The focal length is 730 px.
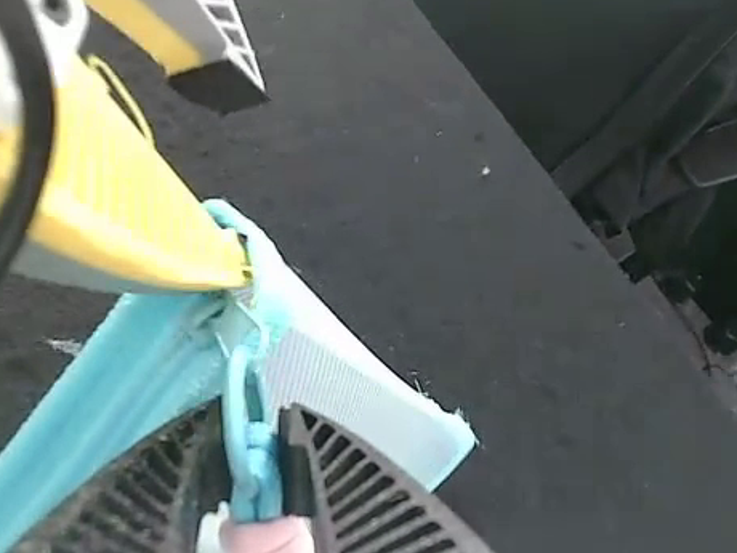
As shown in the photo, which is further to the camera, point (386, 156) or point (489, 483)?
point (386, 156)

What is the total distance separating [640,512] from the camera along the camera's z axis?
40.6cm

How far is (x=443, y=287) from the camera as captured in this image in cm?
42.9

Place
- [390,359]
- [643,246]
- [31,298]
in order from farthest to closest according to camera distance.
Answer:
[643,246], [390,359], [31,298]

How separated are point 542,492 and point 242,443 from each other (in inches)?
11.61

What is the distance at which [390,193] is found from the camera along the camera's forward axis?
0.45 m

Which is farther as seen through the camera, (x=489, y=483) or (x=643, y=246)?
(x=643, y=246)

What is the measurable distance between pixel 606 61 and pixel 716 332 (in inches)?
42.14

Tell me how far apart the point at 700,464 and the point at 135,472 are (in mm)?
415

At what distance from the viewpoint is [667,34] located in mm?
711

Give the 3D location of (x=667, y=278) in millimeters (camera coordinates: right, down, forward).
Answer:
(647, 5, 1657)

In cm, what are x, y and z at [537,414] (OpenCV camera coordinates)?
(9.3, 7.6, 41.0)

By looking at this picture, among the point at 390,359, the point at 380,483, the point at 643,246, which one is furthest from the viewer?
the point at 643,246

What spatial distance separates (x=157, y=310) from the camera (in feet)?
0.48

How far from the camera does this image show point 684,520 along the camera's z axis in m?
0.42

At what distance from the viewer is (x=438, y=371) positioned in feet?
1.30

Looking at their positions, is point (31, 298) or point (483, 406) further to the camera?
point (483, 406)

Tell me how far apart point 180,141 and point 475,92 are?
0.23 m

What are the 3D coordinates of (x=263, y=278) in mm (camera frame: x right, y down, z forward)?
(-21, 0, 147)

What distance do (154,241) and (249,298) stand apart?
37mm

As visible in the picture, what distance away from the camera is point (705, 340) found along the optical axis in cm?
164.3

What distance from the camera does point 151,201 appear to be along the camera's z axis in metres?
0.11

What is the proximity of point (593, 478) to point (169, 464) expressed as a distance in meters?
0.34
